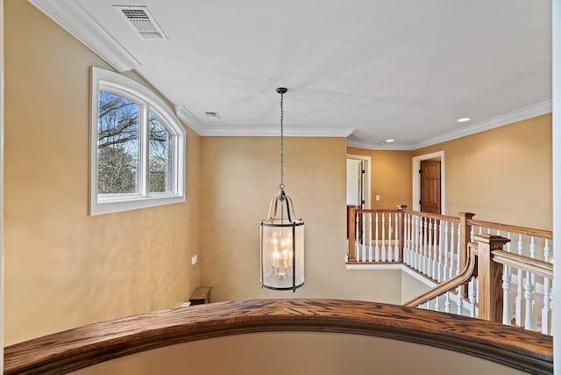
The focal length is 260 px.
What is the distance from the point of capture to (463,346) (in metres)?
0.78

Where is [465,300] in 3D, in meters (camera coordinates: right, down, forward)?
(2.02, 1.23, 2.81)

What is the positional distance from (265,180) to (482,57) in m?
3.16

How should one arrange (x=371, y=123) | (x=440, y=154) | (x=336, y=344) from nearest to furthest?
(x=336, y=344) → (x=371, y=123) → (x=440, y=154)

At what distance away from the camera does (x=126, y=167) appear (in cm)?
237

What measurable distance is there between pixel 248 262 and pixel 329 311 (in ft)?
12.1

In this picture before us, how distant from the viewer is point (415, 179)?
19.1 feet

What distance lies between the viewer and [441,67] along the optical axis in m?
2.14

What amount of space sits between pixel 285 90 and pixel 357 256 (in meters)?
3.17

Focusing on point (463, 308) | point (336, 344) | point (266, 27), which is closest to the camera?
point (336, 344)

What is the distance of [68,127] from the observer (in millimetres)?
1557

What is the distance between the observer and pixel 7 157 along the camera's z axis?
121 centimetres

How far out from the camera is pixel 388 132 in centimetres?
455

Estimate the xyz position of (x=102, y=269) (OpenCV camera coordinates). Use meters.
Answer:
(-1.32, 0.60, 1.91)

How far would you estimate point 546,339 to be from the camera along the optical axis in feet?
2.50

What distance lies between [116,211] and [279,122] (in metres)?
2.64

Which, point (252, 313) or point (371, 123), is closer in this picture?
point (252, 313)

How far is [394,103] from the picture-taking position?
9.96 ft

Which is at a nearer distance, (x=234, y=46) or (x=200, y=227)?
(x=234, y=46)

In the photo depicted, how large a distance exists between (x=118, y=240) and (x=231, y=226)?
235cm

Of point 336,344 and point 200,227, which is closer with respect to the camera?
point 336,344

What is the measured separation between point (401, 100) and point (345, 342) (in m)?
2.84

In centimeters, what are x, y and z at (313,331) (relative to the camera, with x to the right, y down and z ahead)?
(11, 47, 84)
